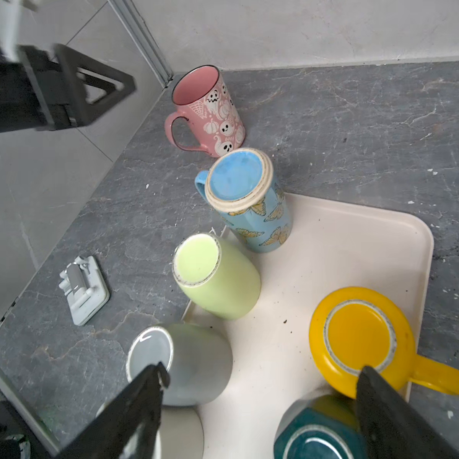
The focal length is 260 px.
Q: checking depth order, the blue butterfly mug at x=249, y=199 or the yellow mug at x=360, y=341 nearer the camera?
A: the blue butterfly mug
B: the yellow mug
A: B: the yellow mug
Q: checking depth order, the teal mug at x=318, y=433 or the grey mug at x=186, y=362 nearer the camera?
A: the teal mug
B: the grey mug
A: A: the teal mug
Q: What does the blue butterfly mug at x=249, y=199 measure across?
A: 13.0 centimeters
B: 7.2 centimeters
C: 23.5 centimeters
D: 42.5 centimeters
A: B: 7.2 centimeters
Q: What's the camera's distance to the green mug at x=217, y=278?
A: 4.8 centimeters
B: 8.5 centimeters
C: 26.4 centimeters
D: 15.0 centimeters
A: C: 26.4 centimeters
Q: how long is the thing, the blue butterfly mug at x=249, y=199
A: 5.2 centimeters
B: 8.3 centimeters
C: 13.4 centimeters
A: C: 13.4 centimeters
